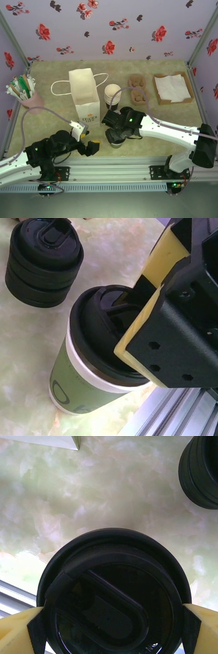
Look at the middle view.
Q: How far am I from the cup at [83, 372], measured at the fingertips?
A: 9.1cm
